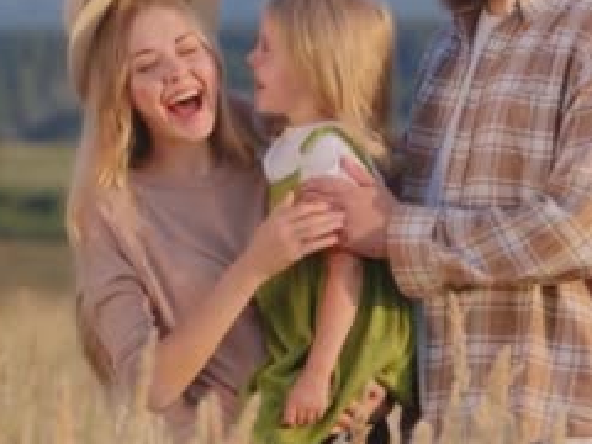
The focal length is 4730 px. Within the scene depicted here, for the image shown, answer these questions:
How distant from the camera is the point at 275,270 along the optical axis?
816 centimetres

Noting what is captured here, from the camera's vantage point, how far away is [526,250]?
8.06 m

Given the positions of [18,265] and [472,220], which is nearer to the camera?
[472,220]

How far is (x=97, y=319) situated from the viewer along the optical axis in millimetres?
8890

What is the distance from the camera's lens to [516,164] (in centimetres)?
839

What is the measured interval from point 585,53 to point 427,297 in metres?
0.51

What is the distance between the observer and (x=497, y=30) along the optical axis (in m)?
8.56

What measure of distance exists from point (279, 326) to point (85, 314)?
1.57 ft

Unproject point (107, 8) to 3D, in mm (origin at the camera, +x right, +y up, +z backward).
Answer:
(-361, 408, -9056)

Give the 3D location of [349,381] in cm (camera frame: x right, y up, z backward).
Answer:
(9, -28, -840)

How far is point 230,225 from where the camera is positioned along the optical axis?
9.02 m

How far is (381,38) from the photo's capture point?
8632mm

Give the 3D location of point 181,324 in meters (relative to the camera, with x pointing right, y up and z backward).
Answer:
(-0.21, -0.18, -8.48)

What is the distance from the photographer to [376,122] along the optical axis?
876cm

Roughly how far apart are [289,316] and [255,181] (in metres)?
0.47

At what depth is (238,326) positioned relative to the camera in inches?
353

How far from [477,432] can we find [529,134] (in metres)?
2.62

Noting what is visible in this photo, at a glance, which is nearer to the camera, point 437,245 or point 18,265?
point 437,245

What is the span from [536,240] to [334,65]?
24.9 inches

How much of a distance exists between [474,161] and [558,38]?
279 millimetres
